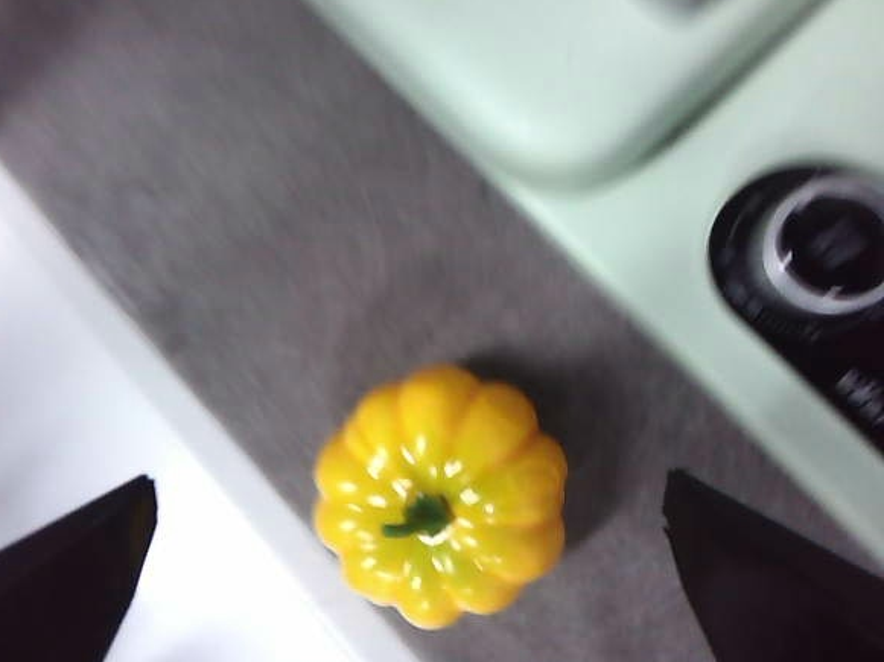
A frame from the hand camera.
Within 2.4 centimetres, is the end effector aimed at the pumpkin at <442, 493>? nope
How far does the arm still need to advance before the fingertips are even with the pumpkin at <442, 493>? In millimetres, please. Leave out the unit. 77
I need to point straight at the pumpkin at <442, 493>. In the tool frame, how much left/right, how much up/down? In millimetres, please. right 9, down 52
